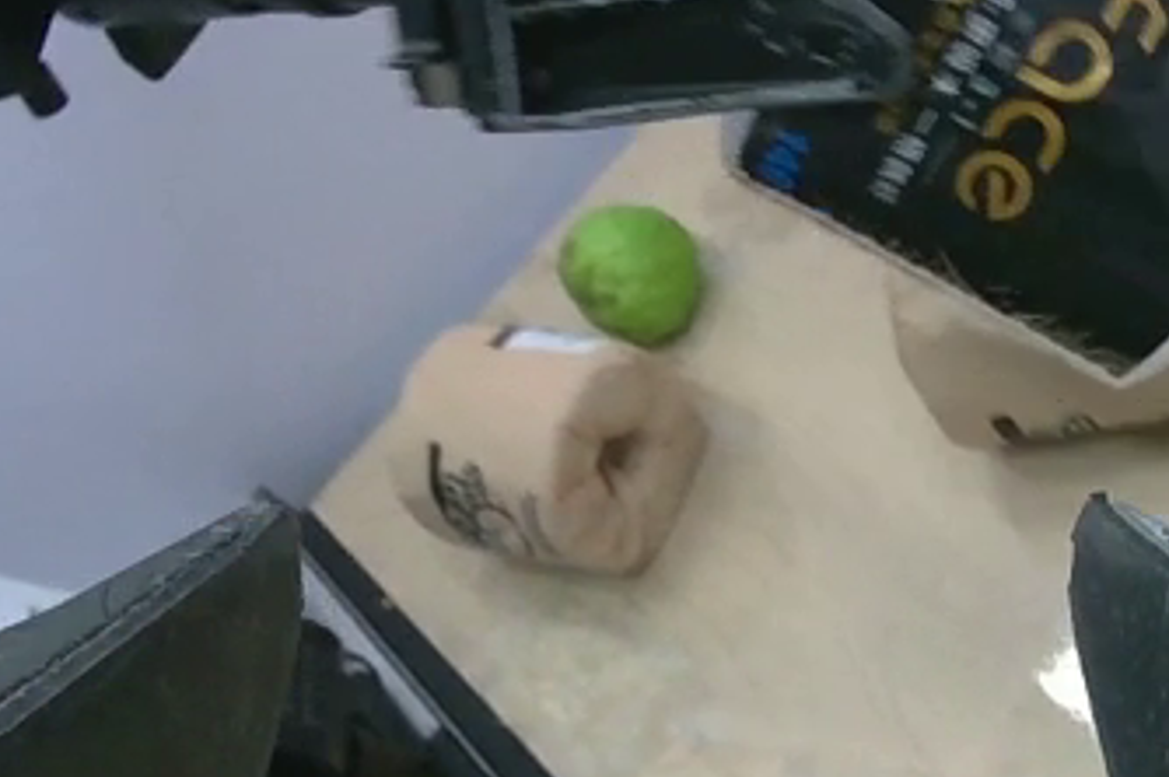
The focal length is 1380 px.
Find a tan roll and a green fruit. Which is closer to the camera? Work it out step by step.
Tan roll: pixel (544, 449), depth ≈ 60.4 cm
Green fruit: pixel (631, 267), depth ≈ 70.9 cm
Depths: 60.4 < 70.9
Closer: tan roll
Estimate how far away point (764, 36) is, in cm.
27.0
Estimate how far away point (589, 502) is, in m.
0.62
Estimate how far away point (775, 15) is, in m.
0.27
